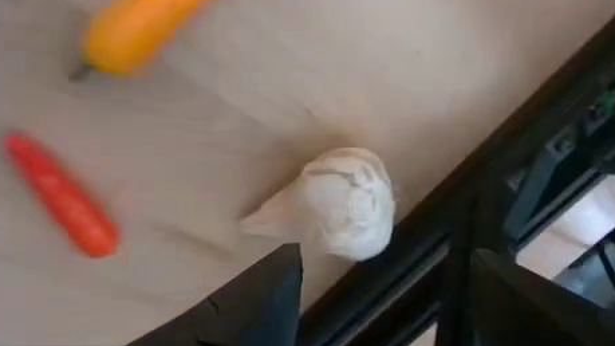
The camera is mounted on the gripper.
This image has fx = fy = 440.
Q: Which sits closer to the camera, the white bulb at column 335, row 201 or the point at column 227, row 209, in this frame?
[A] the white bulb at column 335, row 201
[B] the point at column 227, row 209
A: A
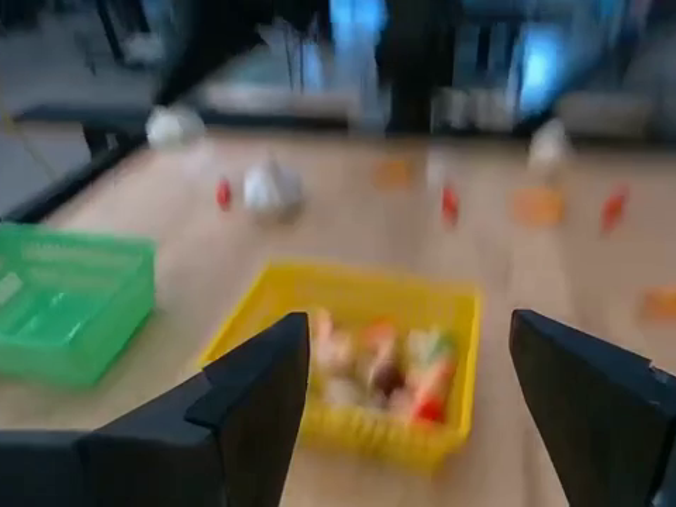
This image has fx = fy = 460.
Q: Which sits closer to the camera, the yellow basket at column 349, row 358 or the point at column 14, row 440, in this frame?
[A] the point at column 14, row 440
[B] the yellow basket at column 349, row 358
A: A
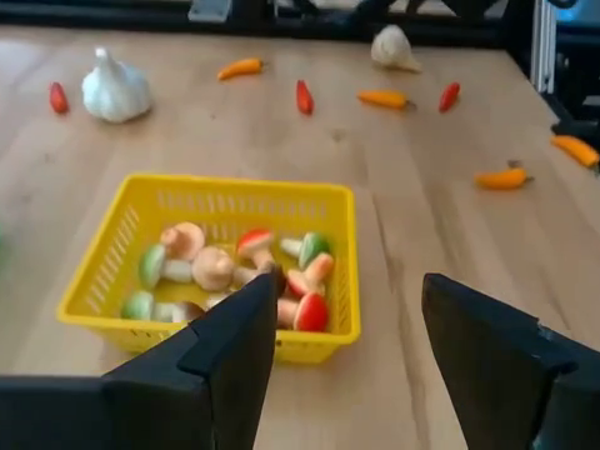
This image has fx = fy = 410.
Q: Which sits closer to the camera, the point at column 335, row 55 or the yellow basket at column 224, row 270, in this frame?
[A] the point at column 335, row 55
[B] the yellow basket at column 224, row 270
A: B
